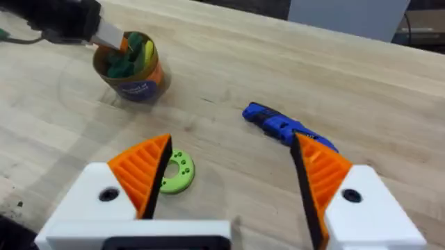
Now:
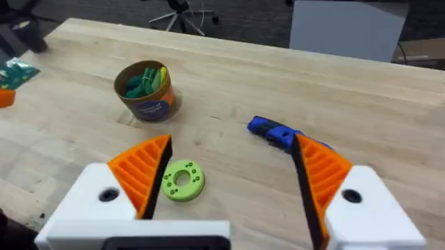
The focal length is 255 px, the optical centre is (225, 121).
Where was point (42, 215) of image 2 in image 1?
[20, 203]
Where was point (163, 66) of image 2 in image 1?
[148, 39]
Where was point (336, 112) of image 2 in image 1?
[338, 100]
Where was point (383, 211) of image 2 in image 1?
on the gripper
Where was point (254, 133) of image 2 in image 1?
[250, 121]
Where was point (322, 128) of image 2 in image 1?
[322, 118]
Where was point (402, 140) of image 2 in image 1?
[405, 135]
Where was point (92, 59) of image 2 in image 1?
hidden
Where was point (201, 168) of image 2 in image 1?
[191, 159]
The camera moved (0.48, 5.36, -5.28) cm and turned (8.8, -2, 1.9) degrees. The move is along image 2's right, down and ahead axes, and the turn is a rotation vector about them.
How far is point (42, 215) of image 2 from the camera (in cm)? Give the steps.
In image 1: (20, 203)
Lens distortion: small
Corrected for the turn = (20, 203) rotated by (-8.8, 2, -1.9) degrees = (25, 253)
Shift in y = 253 - 215 = 38 px
Pixels from centre = 253 - 121 = 132 px
Depth = (focal length * move down - pixels from centre * move ahead) / shift = (255 * 5.36 - 132 * (-5.28)) / 38 = (1366.8 - (-696.96)) / 38 = 2063.76 / 38 = 54.3 cm
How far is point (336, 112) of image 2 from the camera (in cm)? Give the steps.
In image 1: (338, 100)
Lens distortion: small
Corrected for the turn = (338, 100) rotated by (-8.8, 2, -1.9) degrees = (348, 135)
Shift in y = 135 - 112 = 23 px
Pixels from centre = 135 - 121 = 14 px
Depth = (focal length * move down - pixels from centre * move ahead) / shift = (255 * 5.36 - 14 * (-5.28)) / 23 = (1366.8 - (-73.92)) / 23 = 1440.72 / 23 = 62.6 cm
